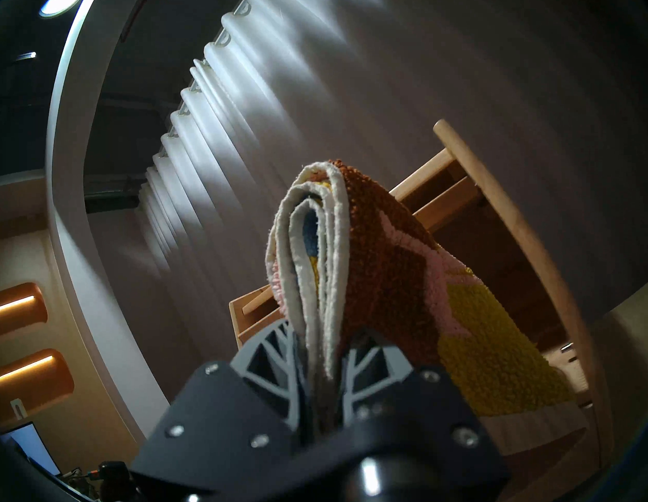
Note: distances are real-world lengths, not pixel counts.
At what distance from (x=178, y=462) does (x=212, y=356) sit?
2.52 meters

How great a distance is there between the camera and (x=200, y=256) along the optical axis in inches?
77.88

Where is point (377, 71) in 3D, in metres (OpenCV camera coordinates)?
(0.232, -0.775, 1.008)

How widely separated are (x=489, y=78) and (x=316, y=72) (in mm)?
787

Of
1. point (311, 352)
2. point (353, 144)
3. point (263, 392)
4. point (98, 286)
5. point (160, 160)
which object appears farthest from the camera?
point (160, 160)

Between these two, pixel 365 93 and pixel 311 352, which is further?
pixel 365 93

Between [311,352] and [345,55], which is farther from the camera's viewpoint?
[345,55]

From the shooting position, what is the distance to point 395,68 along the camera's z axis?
964mm

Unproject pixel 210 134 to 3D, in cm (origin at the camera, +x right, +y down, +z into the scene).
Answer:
(-77.4, -79.4, 162.8)

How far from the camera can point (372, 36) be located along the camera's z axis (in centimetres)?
98.1

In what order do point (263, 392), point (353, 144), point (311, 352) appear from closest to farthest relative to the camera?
point (263, 392), point (311, 352), point (353, 144)

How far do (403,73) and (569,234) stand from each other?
882 millimetres

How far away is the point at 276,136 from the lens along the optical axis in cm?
134.5

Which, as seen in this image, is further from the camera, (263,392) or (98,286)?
(98,286)

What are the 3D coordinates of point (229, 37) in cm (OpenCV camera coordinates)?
(-60.7, -138.3, 140.1)

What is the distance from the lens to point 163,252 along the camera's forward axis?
2403 mm

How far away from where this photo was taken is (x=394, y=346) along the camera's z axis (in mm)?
87

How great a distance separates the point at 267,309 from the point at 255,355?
32.2cm

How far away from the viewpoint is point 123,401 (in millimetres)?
1162

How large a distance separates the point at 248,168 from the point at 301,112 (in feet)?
1.51

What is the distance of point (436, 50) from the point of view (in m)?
0.86

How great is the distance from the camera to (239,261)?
1664mm

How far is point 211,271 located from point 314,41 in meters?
1.67
